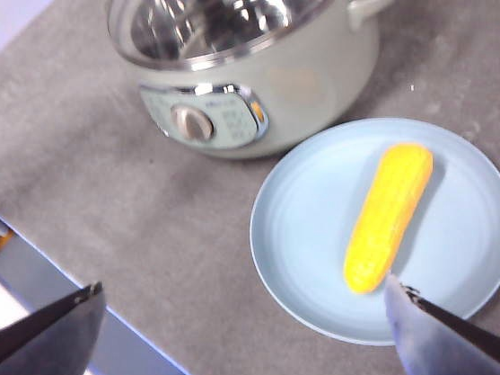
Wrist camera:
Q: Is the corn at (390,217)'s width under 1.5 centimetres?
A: No
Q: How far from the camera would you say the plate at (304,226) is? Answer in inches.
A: 14.2 inches
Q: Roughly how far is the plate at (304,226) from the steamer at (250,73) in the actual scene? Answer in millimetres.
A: 137 millimetres
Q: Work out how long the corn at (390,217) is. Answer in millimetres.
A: 129 millimetres
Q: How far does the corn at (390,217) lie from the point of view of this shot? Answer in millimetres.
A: 303 millimetres
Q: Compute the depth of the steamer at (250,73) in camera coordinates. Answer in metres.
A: 0.311 metres
